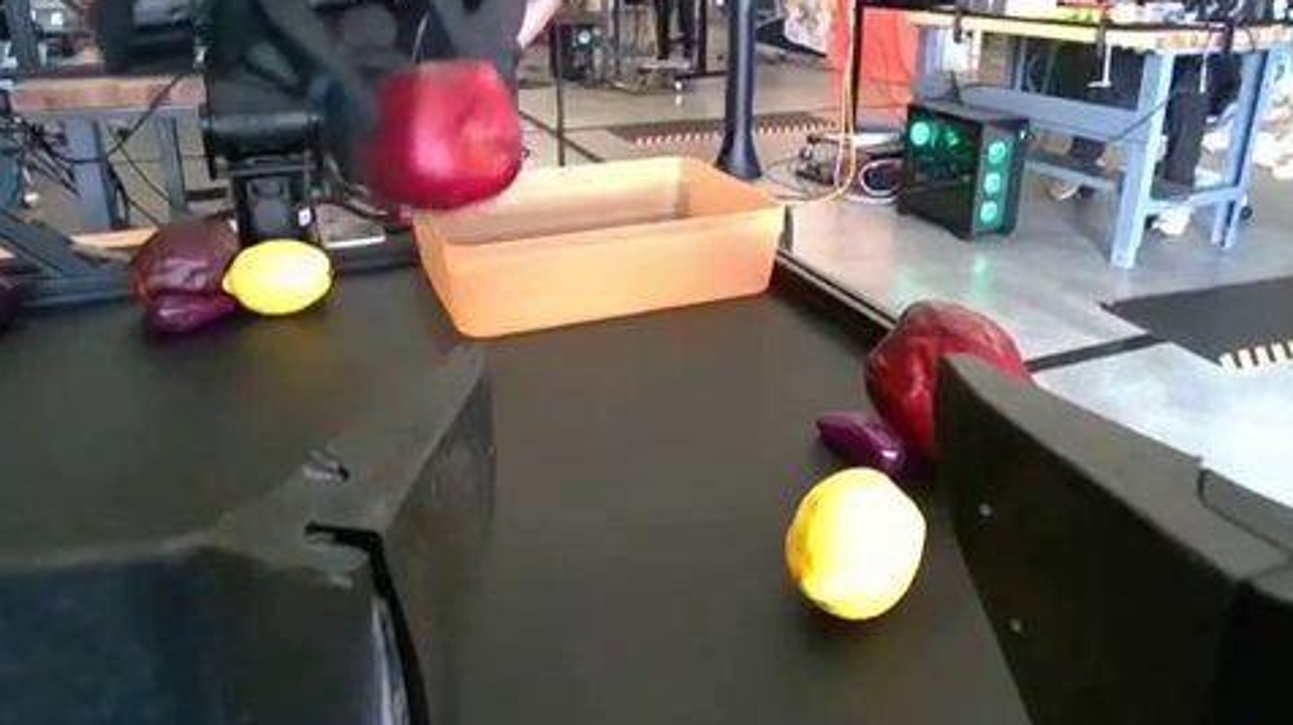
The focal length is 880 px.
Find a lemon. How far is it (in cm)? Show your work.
Position in the image: (857, 530)
Opposite edges: (822, 610), (888, 478)
Size in the image = sqrt((888 - 822)^2 + (610 - 478)^2) = 148 px
True size ≈ 5.9 cm
Depth = focal length * true size / size in the image = 880 * 5.9 / 148 = 35.1 cm
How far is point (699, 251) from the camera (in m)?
0.639
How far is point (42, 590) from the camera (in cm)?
4.0
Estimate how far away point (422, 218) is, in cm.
67.8
